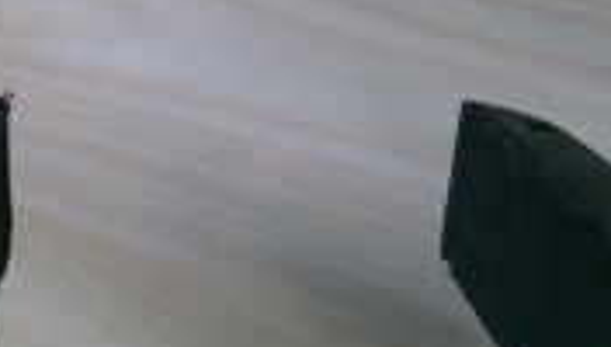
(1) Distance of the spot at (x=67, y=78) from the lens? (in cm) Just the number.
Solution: 17.4
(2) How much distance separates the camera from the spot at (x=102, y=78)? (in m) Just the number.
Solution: 0.172
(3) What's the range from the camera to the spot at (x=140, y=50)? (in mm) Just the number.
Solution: 173
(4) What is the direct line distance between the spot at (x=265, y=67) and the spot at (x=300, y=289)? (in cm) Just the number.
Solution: 4.9
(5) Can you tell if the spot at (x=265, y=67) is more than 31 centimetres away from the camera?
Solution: No
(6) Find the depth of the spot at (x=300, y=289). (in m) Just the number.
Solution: 0.152
